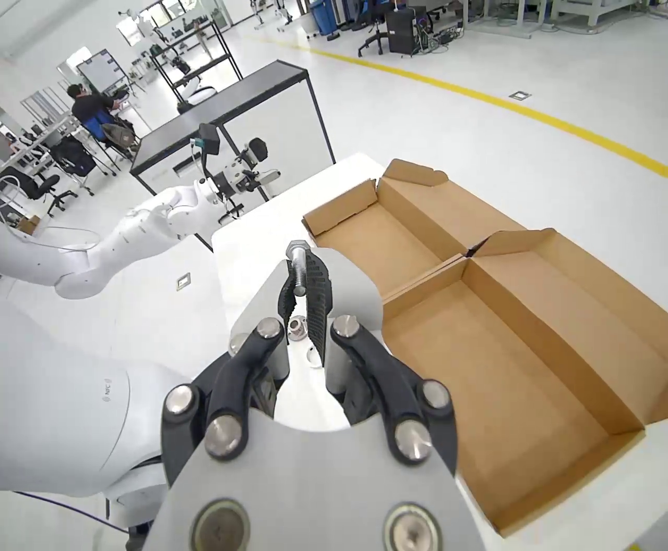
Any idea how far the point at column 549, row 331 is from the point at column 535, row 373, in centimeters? approximately 7.6 cm
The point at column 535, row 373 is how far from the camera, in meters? approximately 0.360 m
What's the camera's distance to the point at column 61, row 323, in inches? approximately 80.1 in
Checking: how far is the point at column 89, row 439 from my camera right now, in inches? approximately 13.5 in
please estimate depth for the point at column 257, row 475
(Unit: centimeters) approximately 5.2 cm
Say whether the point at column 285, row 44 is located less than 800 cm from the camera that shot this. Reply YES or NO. YES
